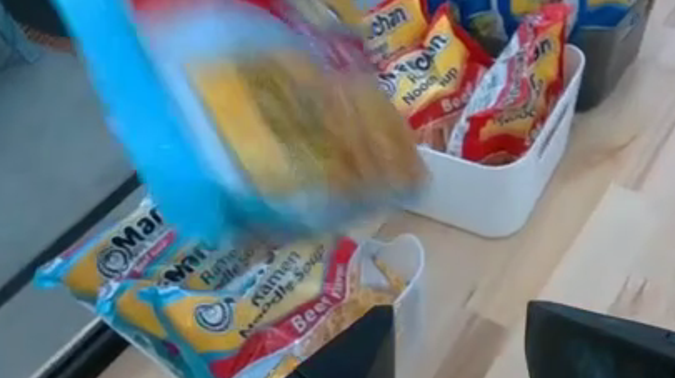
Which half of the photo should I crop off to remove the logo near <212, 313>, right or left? left
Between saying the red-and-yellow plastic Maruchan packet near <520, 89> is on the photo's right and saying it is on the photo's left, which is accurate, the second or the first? the first
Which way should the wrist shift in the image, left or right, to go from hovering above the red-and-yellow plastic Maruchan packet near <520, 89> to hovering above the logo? left
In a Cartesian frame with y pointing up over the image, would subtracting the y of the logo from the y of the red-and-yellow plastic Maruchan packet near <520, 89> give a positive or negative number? positive
